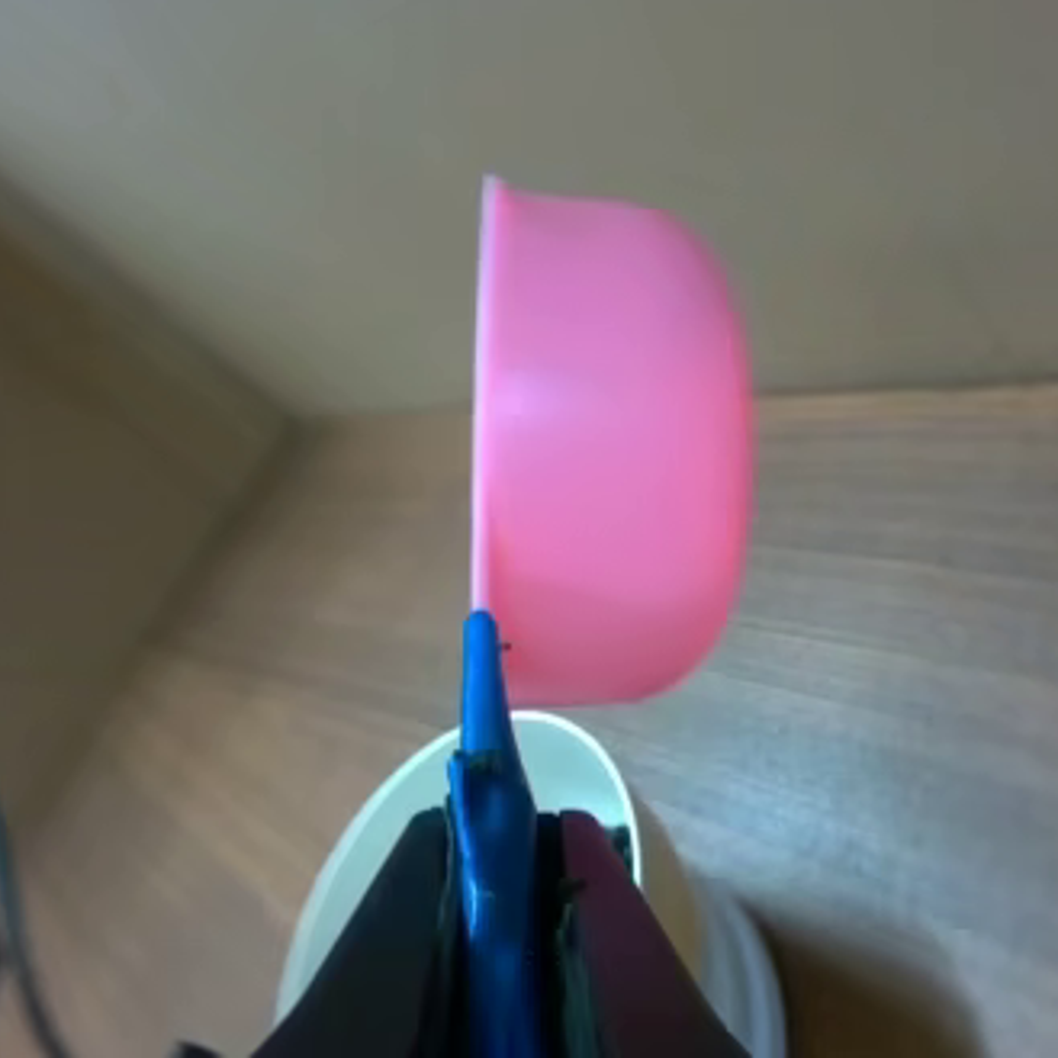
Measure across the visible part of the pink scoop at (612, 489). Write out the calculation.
Physical span ≈ 6.9 cm
Opposite edges: (612, 204), (612, 699)
Span in pixels = 699 - 204 = 495 px
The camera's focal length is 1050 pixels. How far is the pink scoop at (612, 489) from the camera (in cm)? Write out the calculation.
Depth = focal length · physical span / span in pixels = 1050 · 6.9 / 495 = 14.6 cm
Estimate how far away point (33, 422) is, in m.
0.964
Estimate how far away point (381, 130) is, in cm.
56.4
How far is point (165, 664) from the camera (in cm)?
96.4
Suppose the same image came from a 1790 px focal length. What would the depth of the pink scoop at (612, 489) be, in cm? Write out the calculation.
Depth = focal length · physical span / span in pixels = 1790 · 6.9 / 495 = 25.0 cm
